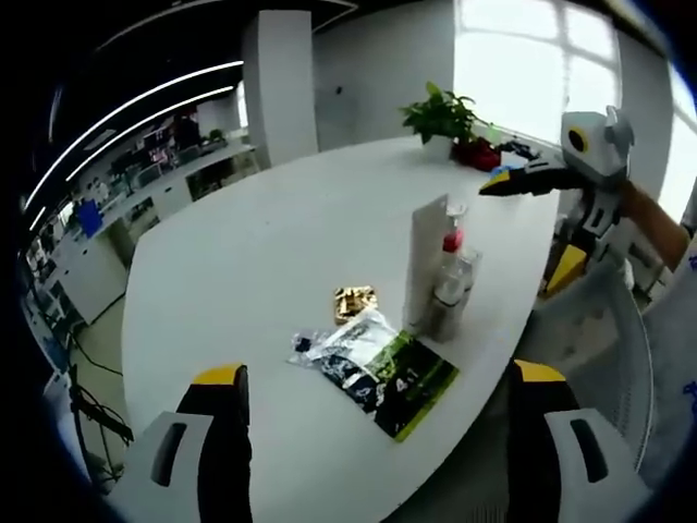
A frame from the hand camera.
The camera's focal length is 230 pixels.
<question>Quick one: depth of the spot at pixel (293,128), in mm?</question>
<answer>That's 2302 millimeters.</answer>
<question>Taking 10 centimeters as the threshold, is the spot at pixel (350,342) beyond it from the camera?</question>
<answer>yes</answer>
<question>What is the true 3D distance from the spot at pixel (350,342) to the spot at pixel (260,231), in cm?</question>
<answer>That's roughly 38.7 centimeters.</answer>
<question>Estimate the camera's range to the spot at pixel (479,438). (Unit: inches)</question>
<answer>Maybe 7.5 inches.</answer>
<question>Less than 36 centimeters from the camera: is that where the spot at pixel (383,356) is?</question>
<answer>yes</answer>
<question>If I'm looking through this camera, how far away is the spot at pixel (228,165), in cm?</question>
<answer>Maybe 236.7 centimeters.</answer>
